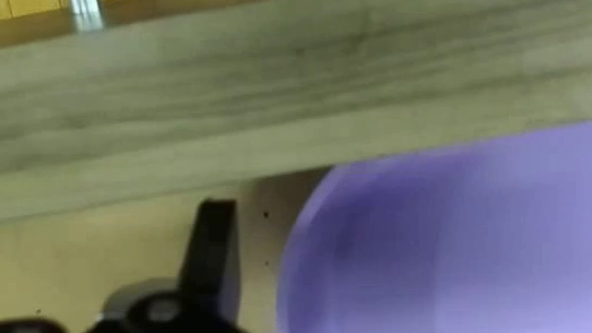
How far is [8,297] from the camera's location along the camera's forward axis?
260 mm

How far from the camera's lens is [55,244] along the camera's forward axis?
25.5 cm

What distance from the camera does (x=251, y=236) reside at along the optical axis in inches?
9.74

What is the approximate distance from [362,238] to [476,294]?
1.59 inches

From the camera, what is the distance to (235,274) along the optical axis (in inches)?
5.70

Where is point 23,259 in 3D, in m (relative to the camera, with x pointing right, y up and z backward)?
(-0.087, -0.030, -0.257)

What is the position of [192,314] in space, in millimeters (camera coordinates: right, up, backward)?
(-15, -21, -116)

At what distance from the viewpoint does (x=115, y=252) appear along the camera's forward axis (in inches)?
10.06

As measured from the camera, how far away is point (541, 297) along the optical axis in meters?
0.247

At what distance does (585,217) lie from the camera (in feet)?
0.784

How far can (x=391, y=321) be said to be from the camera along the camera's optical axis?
247 millimetres

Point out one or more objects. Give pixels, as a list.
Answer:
- shallow purple plastic tray [527, 276]

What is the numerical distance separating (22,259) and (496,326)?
0.151 meters
